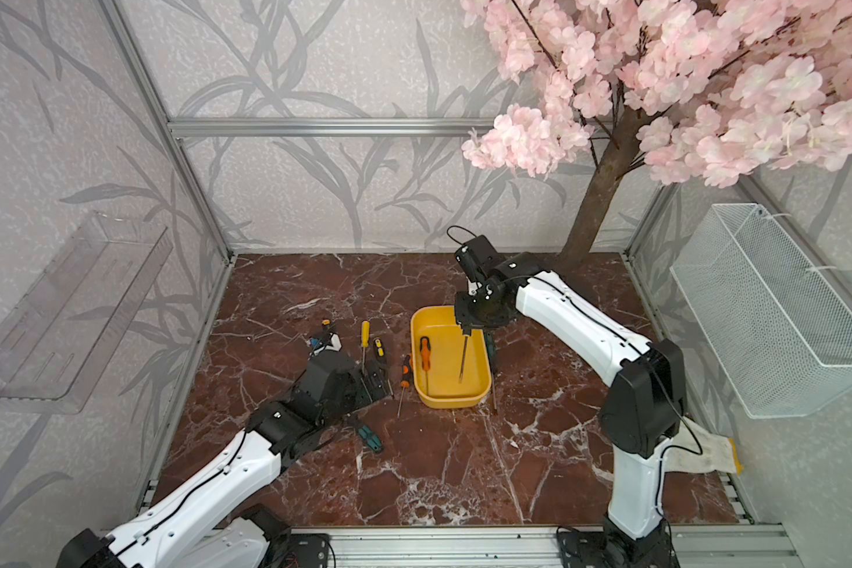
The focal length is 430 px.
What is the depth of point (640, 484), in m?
0.577
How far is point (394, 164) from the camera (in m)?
1.057
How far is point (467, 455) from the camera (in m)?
0.867
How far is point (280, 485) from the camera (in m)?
0.832
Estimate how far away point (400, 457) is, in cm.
86.5
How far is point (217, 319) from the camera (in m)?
1.091
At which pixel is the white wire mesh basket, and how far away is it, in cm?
(775, 321), 64.3 cm
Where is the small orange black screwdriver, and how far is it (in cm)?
(407, 362), 98.5 cm
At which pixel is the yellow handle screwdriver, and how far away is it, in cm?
(365, 329), 104.7 cm
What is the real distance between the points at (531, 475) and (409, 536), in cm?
26.2
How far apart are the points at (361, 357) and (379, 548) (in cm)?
39.0
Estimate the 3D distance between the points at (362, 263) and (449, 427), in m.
0.528
